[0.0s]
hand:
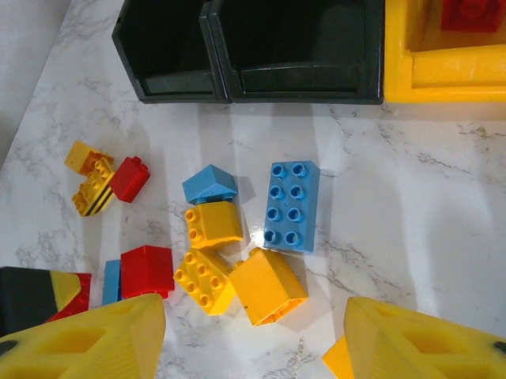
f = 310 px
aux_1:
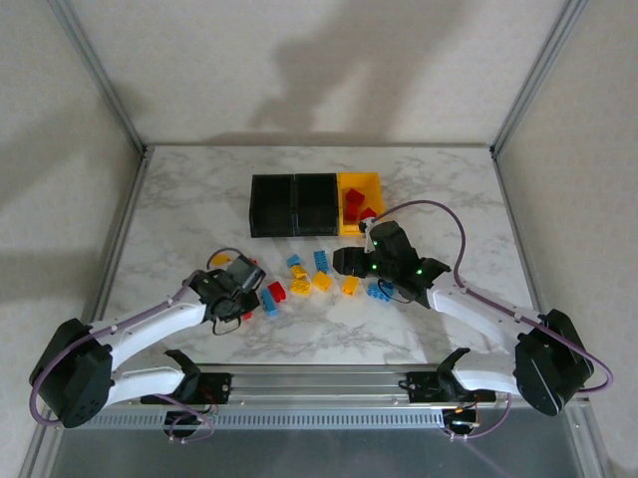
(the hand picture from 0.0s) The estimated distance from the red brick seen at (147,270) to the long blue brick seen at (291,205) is 13 cm.
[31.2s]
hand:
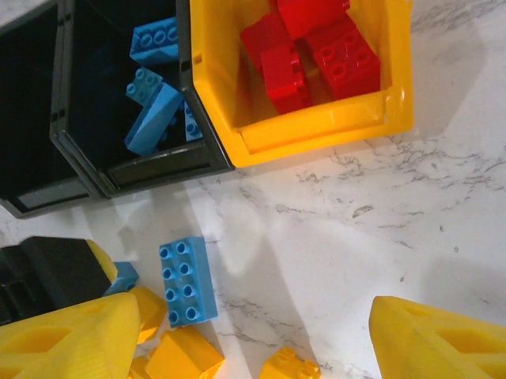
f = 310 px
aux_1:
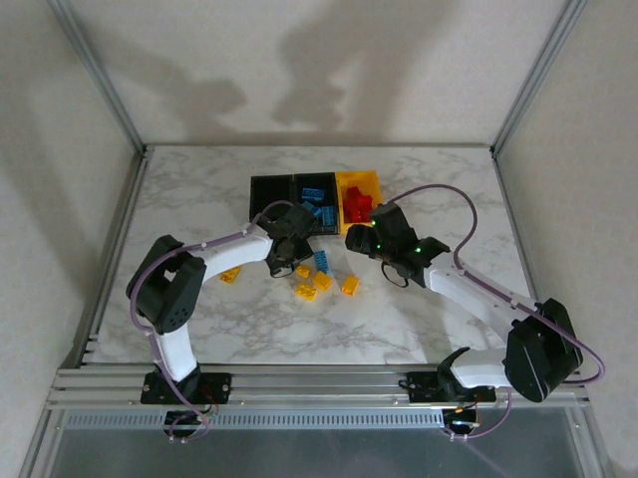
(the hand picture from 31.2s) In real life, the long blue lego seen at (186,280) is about 6 cm long.
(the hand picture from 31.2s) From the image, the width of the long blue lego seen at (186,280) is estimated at 4 cm.
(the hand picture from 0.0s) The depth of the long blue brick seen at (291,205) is 22 cm.
